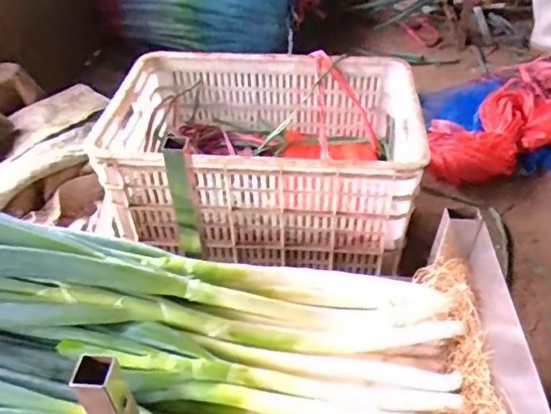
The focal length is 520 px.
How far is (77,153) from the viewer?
1050mm

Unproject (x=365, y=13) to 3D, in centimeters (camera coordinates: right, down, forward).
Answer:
(30.0, -64.5, 173.2)

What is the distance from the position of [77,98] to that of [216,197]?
1.828 feet

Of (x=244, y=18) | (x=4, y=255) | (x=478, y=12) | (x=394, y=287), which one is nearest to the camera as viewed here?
(x=4, y=255)

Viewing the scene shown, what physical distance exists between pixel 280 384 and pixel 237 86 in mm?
643

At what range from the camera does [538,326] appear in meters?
0.891

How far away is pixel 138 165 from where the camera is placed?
2.605 ft

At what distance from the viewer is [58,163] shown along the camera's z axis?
1040 mm

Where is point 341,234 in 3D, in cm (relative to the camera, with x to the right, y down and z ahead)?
(10.9, 4.4, 84.4)

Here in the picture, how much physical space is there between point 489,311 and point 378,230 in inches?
10.81

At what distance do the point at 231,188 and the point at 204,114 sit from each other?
0.308 meters

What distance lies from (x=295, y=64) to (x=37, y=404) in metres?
0.716

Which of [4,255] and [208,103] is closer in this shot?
[4,255]

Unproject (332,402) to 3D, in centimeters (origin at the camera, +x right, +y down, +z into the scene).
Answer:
(5.9, 20.2, 53.1)

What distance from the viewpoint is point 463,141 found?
3.819 feet

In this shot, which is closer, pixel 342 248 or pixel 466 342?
pixel 466 342

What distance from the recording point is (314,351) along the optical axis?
588 millimetres

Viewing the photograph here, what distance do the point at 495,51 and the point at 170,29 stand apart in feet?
3.298

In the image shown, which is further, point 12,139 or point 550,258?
point 12,139

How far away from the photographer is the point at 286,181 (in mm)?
776

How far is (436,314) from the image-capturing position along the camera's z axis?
0.614 meters

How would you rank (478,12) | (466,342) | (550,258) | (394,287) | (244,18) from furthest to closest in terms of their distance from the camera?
1. (478,12)
2. (244,18)
3. (550,258)
4. (394,287)
5. (466,342)

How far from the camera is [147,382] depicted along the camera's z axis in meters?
0.527
